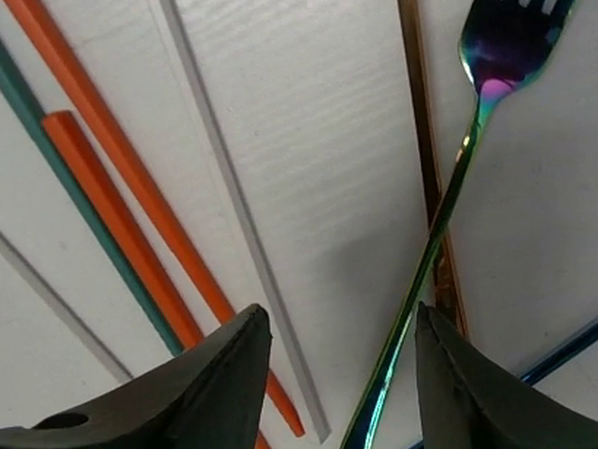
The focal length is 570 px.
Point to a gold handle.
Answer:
(413,72)

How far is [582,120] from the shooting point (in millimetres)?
150

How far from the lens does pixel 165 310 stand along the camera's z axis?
203 millimetres

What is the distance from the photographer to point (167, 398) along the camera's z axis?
87mm

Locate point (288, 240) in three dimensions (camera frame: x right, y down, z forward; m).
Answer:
(-0.003, 0.005, 0.185)

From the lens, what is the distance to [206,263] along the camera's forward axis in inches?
7.69

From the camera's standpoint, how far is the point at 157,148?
0.598 ft

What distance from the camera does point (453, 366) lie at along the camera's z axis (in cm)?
9.8

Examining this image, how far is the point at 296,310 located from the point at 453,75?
0.302 feet

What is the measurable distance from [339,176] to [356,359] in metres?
0.067

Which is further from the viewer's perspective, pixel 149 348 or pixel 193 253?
pixel 149 348

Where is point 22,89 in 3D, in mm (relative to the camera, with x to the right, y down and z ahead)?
(-82, -40, 182)

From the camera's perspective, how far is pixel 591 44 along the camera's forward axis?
0.143 m

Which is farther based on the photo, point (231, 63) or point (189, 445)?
point (231, 63)

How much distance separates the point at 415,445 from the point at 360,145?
11.7 cm

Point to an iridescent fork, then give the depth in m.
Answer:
(451,204), 0.166 m

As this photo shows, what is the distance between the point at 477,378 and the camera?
9.1 centimetres

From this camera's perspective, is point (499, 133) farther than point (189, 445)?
Yes

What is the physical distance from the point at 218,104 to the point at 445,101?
0.065 meters
